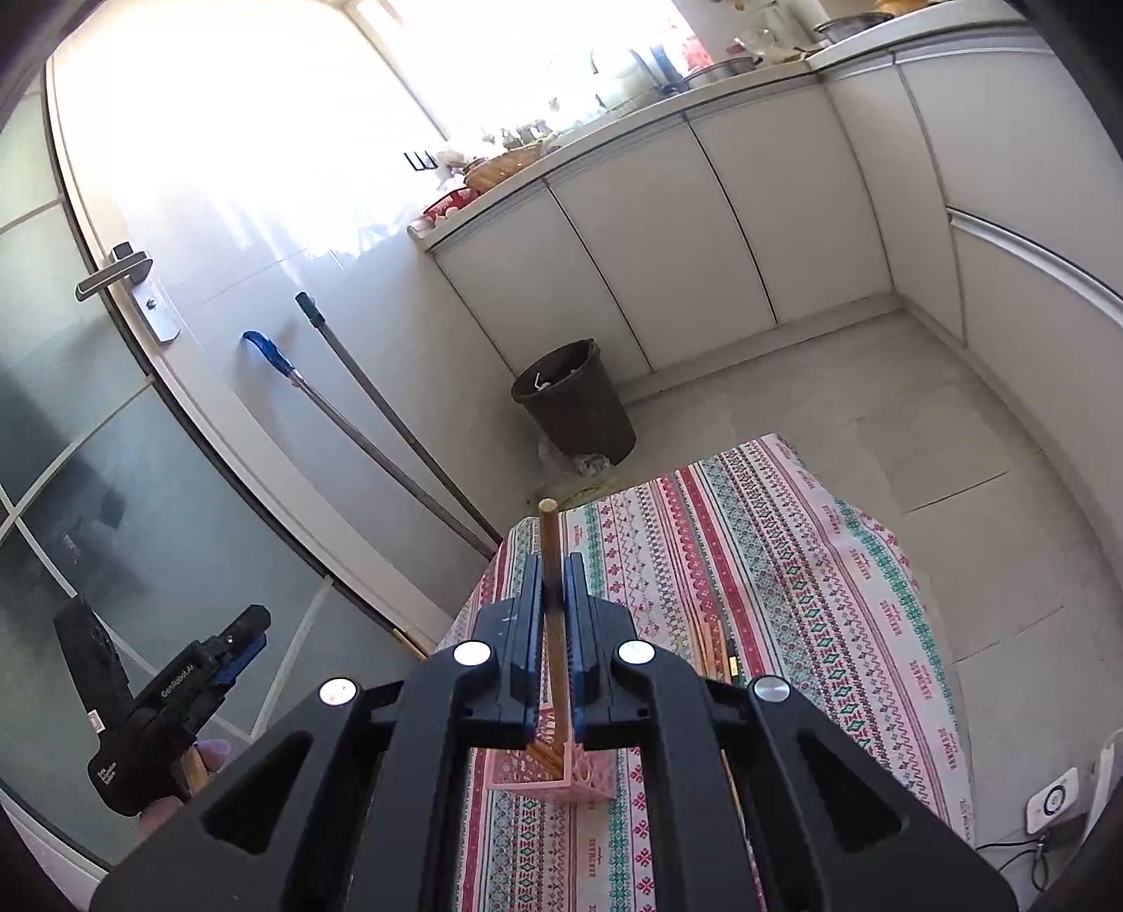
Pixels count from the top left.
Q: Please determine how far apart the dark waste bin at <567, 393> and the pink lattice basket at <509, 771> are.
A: Best guess: 845 mm.
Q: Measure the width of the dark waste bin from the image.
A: Something like 212 mm.
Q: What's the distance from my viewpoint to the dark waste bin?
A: Close to 1022 mm.
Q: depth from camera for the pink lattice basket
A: That's 296 mm.
